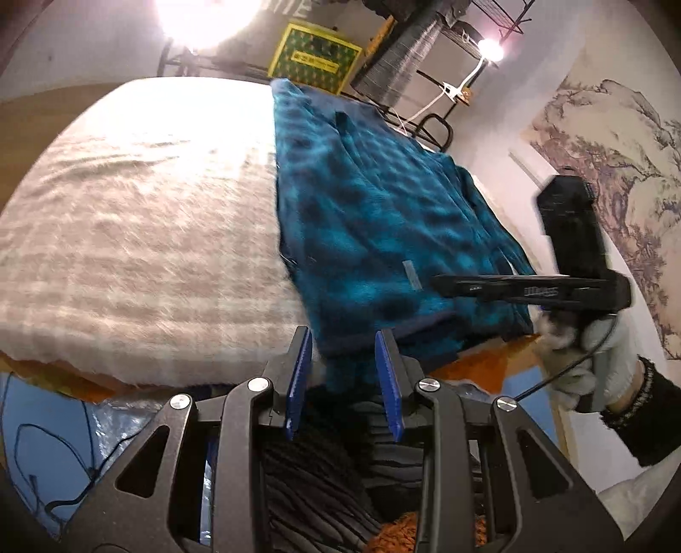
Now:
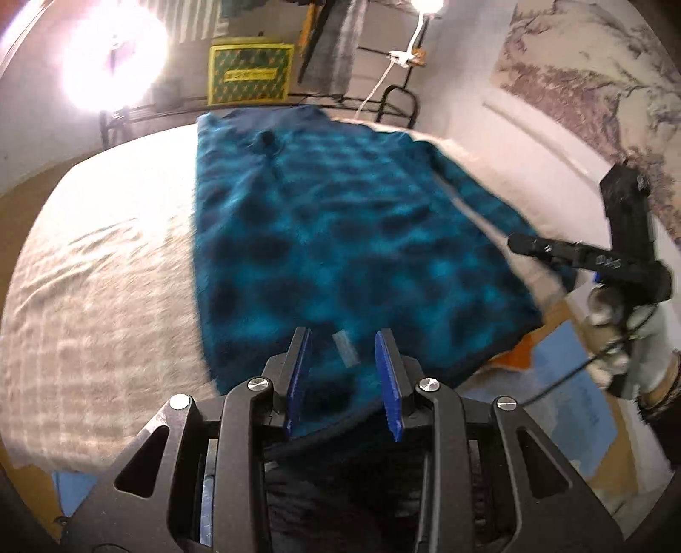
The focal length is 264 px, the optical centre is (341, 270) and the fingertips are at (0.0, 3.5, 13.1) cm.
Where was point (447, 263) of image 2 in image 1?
[471, 260]
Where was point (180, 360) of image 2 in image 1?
[251, 259]
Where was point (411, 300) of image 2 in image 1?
[445, 272]
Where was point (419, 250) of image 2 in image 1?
[451, 243]
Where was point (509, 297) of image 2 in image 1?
[512, 301]
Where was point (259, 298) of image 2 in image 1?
[341, 224]
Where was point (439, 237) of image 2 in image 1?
[466, 239]
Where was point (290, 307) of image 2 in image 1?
[365, 239]
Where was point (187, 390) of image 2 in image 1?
[253, 287]
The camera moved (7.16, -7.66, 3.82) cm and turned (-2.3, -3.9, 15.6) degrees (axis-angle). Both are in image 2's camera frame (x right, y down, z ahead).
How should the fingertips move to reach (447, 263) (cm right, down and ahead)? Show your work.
Match in image 1: (471, 260)
Lens distortion: too large to triangulate
Estimated depth ≈ 30.7 cm
Right of the camera ≈ 13.1 cm
Down from the camera ≈ -0.8 cm
From the fingertips = (right, down, depth) - fingertips = (13.1, -0.8, 30.7) - (0.0, 3.5, 13.1) = (13.1, -4.3, 17.6) cm
If I closed now, would that point be between the fingertips? no
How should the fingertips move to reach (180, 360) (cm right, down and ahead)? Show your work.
Match in image 1: (251, 259)
Lens distortion: too large to triangulate
Estimated depth ≈ 18.5 cm
Right of the camera ≈ -13.9 cm
Down from the camera ≈ 7.8 cm
From the fingertips = (right, down, depth) - fingertips = (-13.9, 7.8, 18.5) - (0.0, 3.5, 13.1) = (-13.9, 4.3, 5.4) cm
If I closed now, would that point be between the fingertips? no
